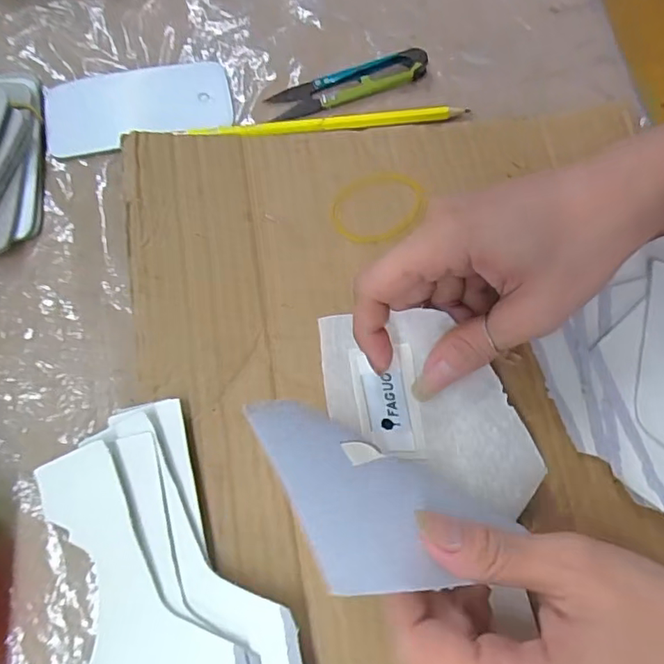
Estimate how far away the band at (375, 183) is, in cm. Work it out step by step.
Edges: (331, 208), (424, 208)
Physical size across the view ~ 5.0 cm
Size in pixels = 424 - 331 = 93 px
Focal length ~ 550 px
Distance = focal length * physical size / size in pixels = 550 * 5.0 / 93 = 29.6 cm
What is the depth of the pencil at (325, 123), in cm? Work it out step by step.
Edges: (184, 134), (465, 108)
Physical size across the view ~ 15.9 cm
Size in pixels = sqrt((465 - 184)**2 + (134 - 108)**2) = 282 px
Distance = focal length * physical size / size in pixels = 550 * 15.9 / 282 = 31.0 cm
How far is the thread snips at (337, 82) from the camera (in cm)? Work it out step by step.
Edges: (268, 104), (426, 52)
Physical size across the view ~ 9.6 cm
Size in pixels = sqrt((426 - 268)**2 + (104 - 52)**2) = 166 px
Distance = focal length * physical size / size in pixels = 550 * 9.6 / 166 = 31.8 cm
